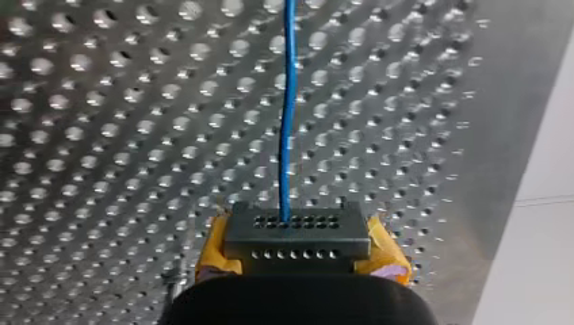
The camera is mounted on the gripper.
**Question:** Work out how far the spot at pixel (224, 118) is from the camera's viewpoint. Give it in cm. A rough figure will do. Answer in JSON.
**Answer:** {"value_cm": 23}

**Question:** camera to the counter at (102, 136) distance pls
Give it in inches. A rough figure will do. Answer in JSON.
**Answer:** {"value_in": 9}

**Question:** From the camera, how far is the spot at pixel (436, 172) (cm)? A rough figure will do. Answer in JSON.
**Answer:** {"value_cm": 26}

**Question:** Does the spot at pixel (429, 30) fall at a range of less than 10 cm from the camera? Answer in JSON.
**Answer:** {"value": false}

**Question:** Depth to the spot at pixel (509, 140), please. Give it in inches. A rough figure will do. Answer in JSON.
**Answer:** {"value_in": 10}

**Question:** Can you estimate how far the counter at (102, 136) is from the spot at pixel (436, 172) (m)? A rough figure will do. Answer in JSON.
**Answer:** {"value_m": 0.20}

